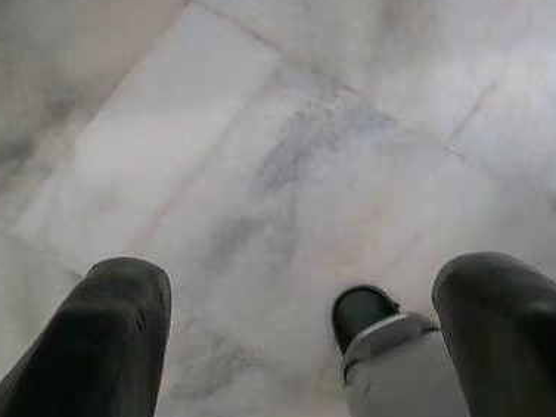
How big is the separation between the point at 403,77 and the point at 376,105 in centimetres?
3.8

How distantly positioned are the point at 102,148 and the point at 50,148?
0.057m

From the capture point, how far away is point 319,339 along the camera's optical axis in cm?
61.4

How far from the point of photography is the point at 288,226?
2.026 feet

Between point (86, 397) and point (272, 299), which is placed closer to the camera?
point (86, 397)

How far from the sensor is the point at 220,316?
62.4 cm

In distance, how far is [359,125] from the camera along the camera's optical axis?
612mm

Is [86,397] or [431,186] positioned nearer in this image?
[86,397]

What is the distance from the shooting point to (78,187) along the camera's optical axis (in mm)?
636

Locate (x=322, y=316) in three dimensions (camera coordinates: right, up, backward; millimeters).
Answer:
(46, -112, -614)

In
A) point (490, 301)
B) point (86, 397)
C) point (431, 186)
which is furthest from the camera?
point (431, 186)

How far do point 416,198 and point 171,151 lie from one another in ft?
0.832

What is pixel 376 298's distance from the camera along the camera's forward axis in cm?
59.8

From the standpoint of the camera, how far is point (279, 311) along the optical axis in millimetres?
618

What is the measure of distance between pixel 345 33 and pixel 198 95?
16.0 centimetres

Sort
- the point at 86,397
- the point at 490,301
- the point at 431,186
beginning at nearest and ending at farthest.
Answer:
the point at 86,397
the point at 490,301
the point at 431,186

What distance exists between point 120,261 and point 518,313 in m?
0.060

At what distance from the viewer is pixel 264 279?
2.032 ft

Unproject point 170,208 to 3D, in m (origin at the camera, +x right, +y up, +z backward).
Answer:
(-0.112, -0.001, -0.628)

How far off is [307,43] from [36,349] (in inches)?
22.83

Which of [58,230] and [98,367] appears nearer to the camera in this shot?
[98,367]

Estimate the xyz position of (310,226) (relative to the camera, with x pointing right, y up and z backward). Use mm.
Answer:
(33, -19, -615)

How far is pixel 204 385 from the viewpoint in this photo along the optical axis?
626 mm
